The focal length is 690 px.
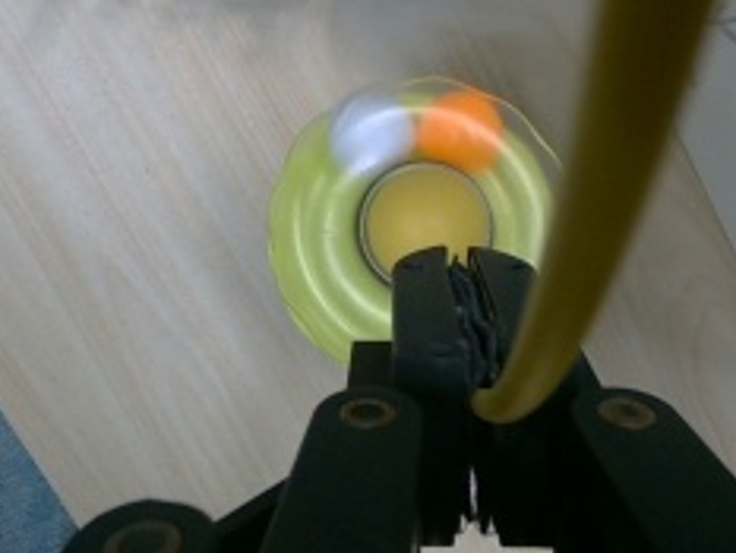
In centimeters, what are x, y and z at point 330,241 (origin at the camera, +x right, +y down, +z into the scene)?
(-0.9, -0.9, 17.3)

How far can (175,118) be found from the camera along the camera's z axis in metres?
0.251

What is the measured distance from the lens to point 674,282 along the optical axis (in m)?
0.258

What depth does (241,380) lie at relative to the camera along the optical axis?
264 millimetres

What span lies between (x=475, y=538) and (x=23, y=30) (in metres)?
0.256

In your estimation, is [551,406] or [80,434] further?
[80,434]

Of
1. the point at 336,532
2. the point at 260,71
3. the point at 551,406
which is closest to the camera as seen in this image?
the point at 336,532

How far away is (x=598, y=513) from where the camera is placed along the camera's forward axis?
66 millimetres

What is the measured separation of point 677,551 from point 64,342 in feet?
0.824

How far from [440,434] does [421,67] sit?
19.0 cm

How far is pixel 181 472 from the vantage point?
269 mm

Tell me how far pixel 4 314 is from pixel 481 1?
0.692ft

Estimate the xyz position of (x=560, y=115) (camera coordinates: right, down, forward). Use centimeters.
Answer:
(7.1, -6.0, 25.0)

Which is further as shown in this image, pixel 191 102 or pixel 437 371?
pixel 191 102

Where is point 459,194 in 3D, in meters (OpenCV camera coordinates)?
(0.023, -0.021, 0.172)

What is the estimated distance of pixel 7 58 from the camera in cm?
24.8

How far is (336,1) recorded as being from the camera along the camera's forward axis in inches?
9.63

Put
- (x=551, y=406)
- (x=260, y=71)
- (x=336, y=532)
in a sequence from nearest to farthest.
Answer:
(x=336, y=532), (x=551, y=406), (x=260, y=71)

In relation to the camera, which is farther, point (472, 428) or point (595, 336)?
point (595, 336)

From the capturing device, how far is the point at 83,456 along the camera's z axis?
0.269 meters

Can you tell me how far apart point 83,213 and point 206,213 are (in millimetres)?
45

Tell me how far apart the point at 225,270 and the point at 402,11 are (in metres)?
0.115

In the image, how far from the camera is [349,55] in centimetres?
24.7
